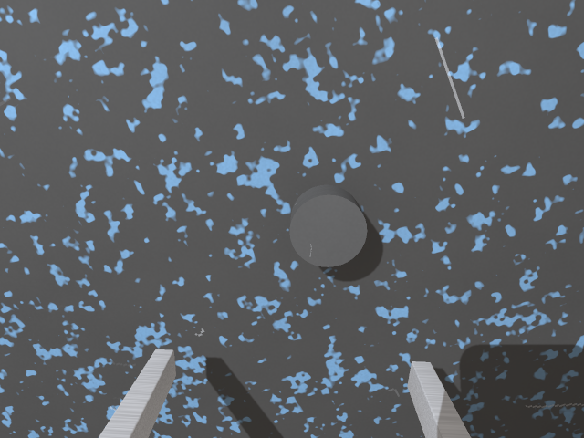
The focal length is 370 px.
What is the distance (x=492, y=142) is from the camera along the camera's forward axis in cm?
10.1

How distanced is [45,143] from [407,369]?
13.3 centimetres

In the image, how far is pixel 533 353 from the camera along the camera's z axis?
0.403ft

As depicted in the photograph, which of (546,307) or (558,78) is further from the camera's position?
(546,307)

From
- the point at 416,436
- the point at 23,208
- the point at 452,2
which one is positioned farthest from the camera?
the point at 416,436

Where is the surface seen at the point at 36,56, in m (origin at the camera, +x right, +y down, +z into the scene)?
(-0.067, -0.043, 0.097)

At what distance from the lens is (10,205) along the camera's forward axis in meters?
0.111

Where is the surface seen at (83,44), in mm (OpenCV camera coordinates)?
(-54, -45, 96)

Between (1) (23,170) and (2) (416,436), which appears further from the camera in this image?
(2) (416,436)

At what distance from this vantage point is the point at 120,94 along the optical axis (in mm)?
99

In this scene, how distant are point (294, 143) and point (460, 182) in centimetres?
4.8

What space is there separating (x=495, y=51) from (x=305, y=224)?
6.5cm

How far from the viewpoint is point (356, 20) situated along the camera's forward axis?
9.2 cm

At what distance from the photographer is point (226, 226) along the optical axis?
111 mm

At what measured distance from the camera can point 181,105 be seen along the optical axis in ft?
0.328

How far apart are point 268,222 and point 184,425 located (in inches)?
3.42

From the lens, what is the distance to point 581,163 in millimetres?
102
